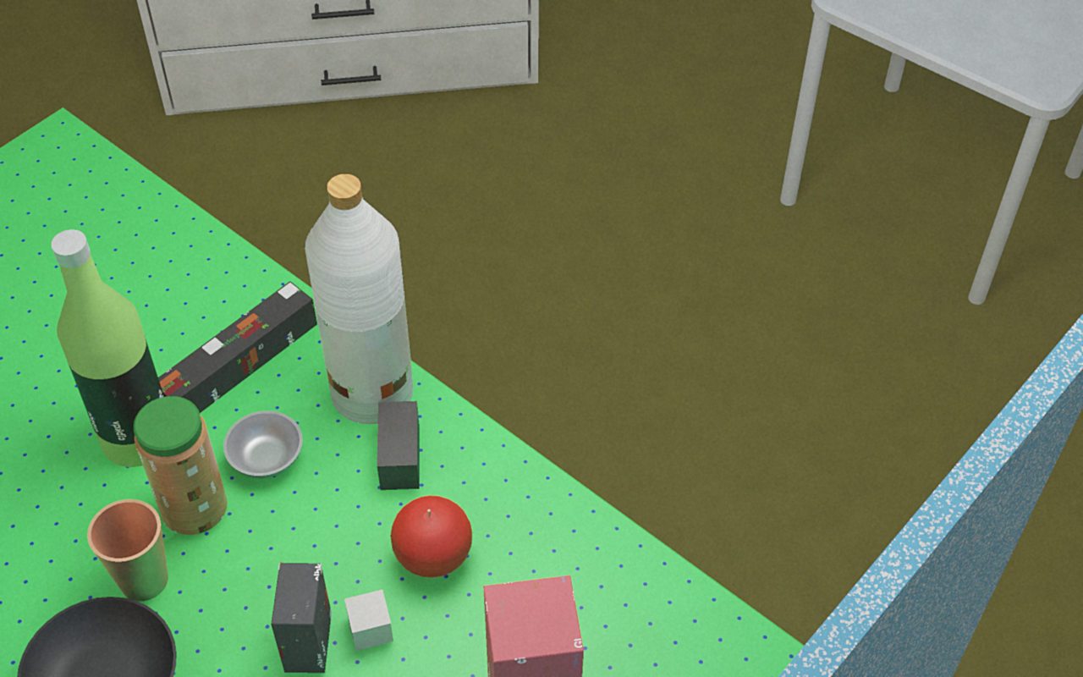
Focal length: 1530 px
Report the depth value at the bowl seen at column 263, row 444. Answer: about 1.58 m
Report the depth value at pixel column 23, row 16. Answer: about 3.08 m
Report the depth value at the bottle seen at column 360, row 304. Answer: about 1.45 m
